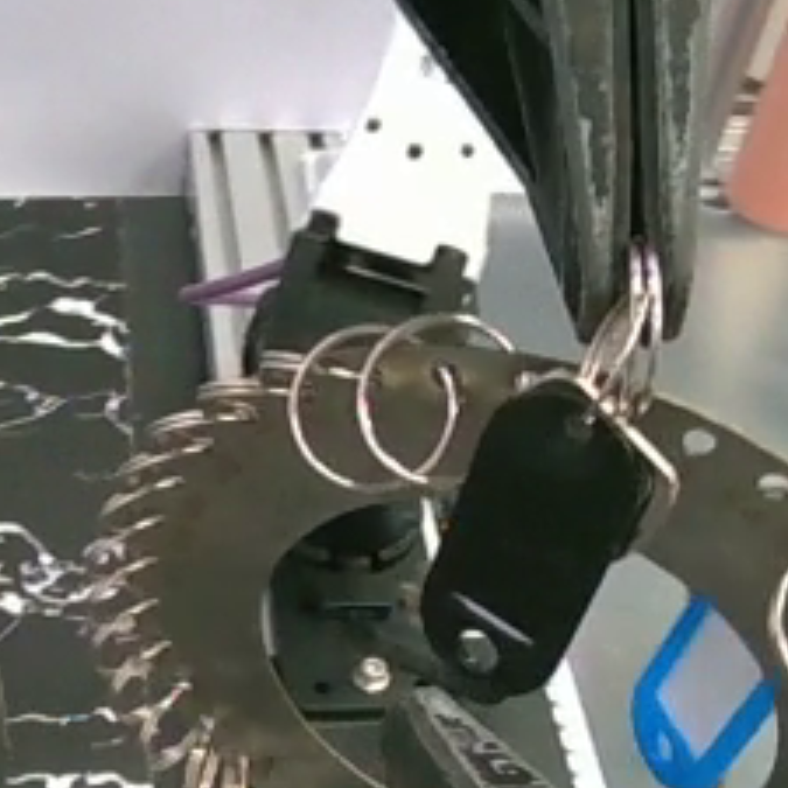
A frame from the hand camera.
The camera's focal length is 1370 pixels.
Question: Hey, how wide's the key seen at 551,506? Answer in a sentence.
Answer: A grasp on the key seen at 551,506 requires a jaw opening of about 0.9 in.

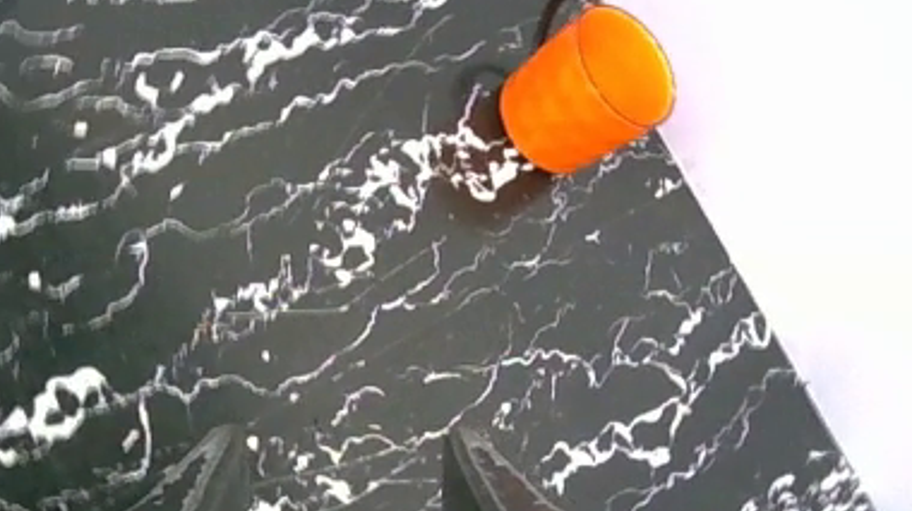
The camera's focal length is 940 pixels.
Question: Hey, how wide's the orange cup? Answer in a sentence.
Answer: A grasp on the orange cup requires a jaw opening of about 3.6 in.

